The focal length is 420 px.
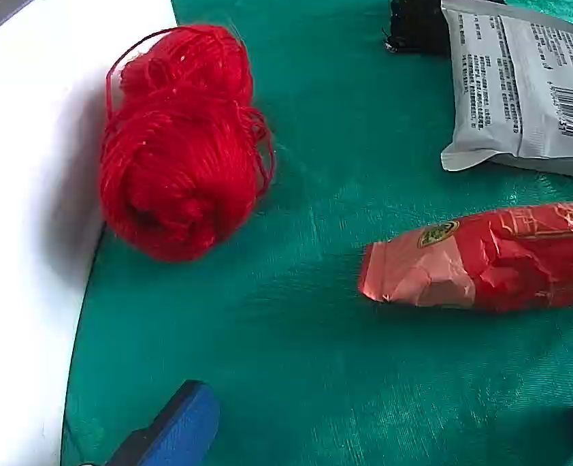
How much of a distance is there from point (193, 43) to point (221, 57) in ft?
0.045

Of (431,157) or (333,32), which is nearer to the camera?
(431,157)

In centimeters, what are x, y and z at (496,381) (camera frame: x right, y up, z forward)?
(5.9, -4.3, 10.4)

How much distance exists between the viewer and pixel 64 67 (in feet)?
0.493

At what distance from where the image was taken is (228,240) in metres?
0.160

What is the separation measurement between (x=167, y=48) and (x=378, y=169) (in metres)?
0.102

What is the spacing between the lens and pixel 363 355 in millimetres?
120

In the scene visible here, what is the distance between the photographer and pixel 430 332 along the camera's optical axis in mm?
119

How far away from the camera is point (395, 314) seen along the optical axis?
126 millimetres

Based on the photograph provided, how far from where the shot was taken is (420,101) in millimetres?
195

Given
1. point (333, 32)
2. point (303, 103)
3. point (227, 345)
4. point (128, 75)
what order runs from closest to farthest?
point (227, 345)
point (128, 75)
point (303, 103)
point (333, 32)

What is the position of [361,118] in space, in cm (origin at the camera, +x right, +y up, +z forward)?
(3.4, 5.4, 19.3)

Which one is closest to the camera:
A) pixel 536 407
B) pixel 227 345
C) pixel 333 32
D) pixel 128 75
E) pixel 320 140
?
pixel 536 407

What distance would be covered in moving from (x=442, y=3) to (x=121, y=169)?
195 millimetres

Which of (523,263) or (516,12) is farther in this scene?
(516,12)

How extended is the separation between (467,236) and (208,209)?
3.14 inches

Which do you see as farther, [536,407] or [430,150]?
[430,150]

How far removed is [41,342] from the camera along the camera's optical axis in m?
0.127

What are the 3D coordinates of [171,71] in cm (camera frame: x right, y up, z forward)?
(-4.6, 6.0, 14.7)

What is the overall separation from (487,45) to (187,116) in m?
0.141

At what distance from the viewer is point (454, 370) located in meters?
0.110

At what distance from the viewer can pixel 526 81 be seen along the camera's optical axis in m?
0.155

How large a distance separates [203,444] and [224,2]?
1.222ft
